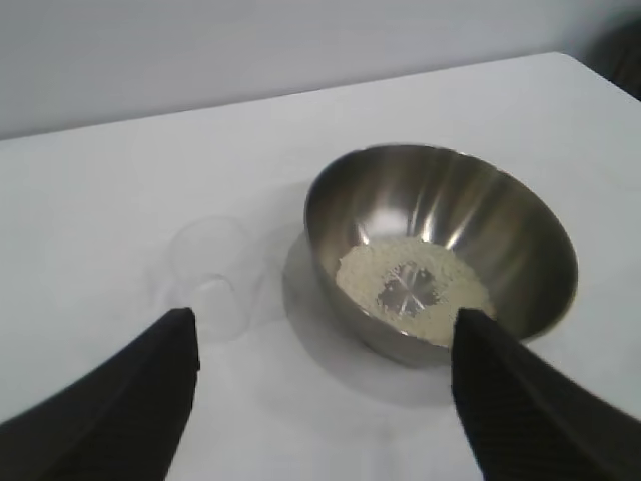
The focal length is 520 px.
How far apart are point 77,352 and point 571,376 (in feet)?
1.342

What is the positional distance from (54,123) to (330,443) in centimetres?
43.3

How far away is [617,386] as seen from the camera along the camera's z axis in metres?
0.466

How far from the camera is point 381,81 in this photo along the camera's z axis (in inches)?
28.07

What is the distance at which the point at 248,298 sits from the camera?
435 mm

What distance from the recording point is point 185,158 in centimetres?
53.5

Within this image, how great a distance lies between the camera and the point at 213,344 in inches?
15.82

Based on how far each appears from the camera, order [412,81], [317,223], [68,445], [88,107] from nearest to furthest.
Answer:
[68,445] → [317,223] → [88,107] → [412,81]

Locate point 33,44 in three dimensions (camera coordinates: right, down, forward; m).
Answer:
(-0.275, -0.169, 0.484)

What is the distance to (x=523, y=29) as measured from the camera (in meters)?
0.859

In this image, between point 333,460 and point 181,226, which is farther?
point 181,226

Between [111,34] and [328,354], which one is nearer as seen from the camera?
[328,354]

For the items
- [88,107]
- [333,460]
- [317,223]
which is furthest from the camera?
[88,107]

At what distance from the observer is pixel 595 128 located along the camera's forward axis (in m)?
0.761

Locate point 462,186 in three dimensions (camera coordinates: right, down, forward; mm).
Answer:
(130, -38, 507)

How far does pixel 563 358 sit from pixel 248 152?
14.55 inches

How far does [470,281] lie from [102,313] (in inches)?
12.98

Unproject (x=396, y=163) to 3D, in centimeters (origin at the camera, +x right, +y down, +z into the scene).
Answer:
(6.5, -6.0, 50.1)

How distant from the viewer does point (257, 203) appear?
50.9 cm

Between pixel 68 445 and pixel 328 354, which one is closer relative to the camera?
pixel 68 445

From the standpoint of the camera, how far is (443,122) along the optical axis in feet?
2.272

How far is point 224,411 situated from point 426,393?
15.7 cm
